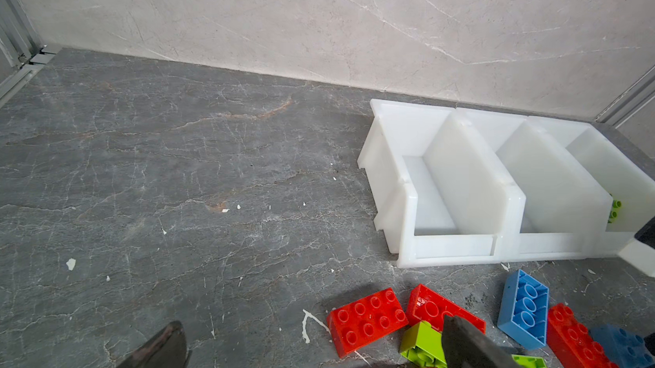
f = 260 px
Operator: If the blue two-by-four studded plastic brick located at (523, 315) were nudged slightly rightward in the image, would it get farther sideways from the lime green lego located at (421, 348)?
Robot: Yes.
Operator: Measuring each object's horizontal distance from the right edge of the image, which is farther, the blue two-by-four studded plastic brick located at (523, 315) or the lime green lego located at (421, 348)?
Robot: The lime green lego.
